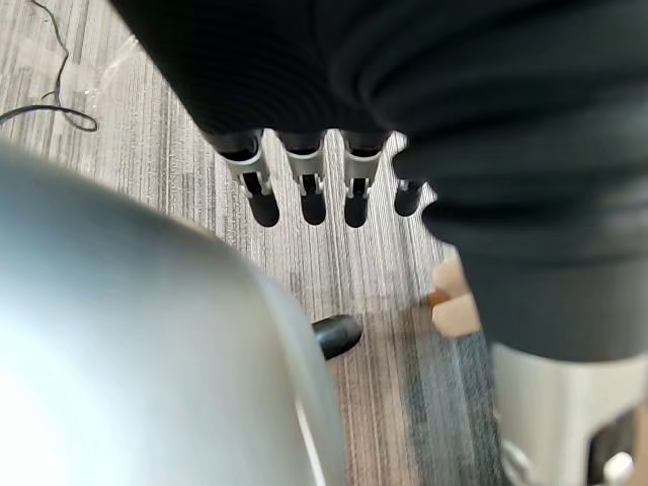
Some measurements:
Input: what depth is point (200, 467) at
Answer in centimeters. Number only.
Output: 12.4
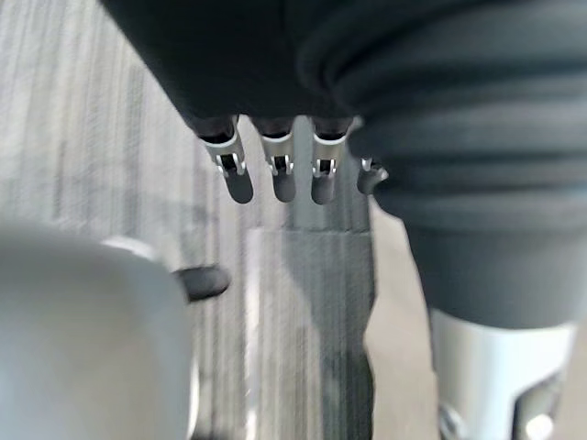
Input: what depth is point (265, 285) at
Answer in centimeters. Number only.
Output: 58.5
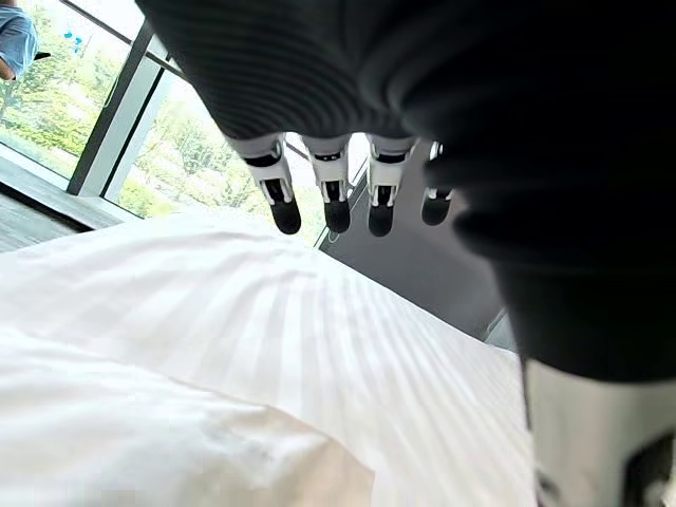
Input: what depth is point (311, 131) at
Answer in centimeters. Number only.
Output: 8.6
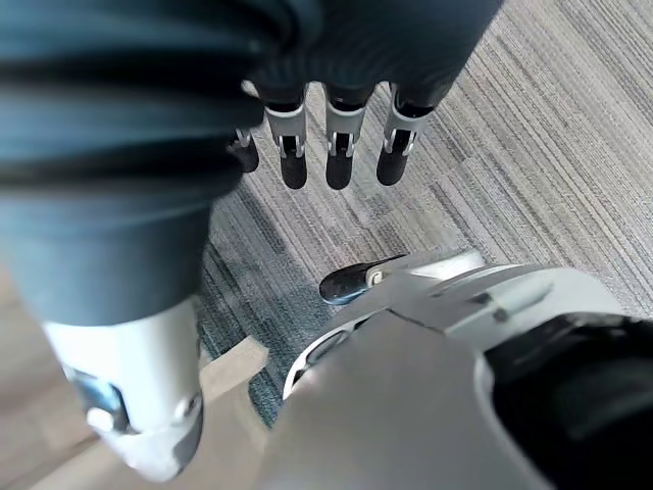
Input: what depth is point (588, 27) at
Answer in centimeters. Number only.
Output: 51.0
